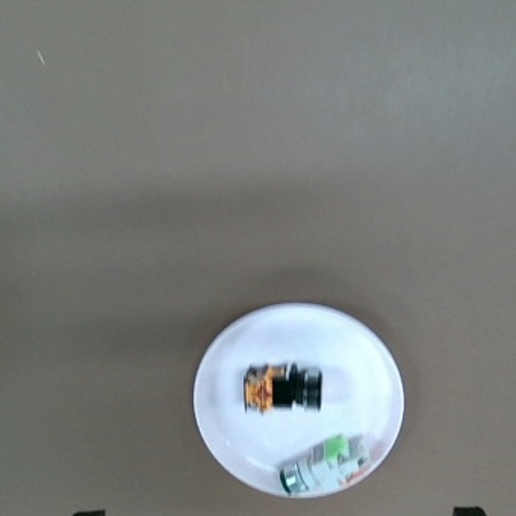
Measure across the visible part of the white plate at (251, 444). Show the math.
Physical size ≈ 18.5 cm
Edges: (195, 416), (400, 377)
Size in pixels = √((400 - 195)² + (416 - 377)²) = 209 px
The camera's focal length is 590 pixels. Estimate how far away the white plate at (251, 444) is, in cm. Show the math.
Distance = focal length × physical size / size in pixels = 590 × 18.5 / 209 = 52.2 cm
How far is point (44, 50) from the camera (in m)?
0.452
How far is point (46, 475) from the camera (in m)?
0.559
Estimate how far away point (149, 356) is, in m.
0.523
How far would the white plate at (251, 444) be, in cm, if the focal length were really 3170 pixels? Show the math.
Distance = focal length × physical size / size in pixels = 3170 × 18.5 / 209 = 280.6 cm
